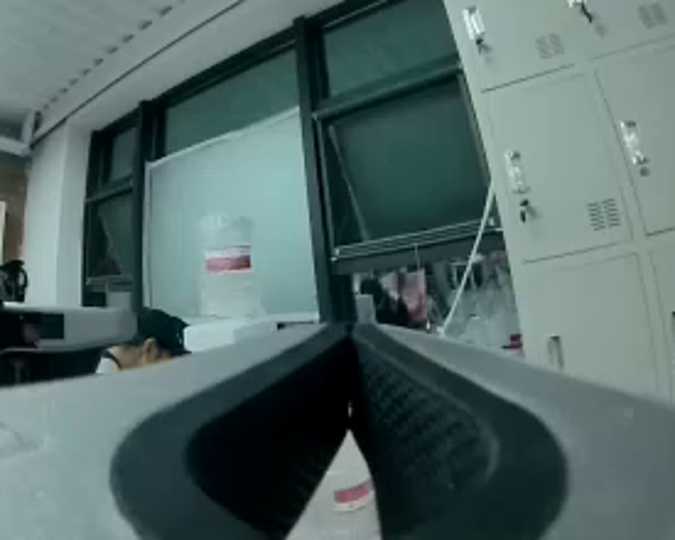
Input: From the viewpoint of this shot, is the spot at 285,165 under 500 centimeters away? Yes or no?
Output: Yes
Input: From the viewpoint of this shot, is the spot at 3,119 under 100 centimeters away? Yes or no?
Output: No
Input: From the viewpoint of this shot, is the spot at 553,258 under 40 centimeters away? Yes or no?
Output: No
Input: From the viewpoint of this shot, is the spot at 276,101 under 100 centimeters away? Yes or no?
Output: No
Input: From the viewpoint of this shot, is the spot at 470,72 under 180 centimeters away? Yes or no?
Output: Yes
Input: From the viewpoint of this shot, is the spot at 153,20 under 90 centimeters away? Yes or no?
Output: No
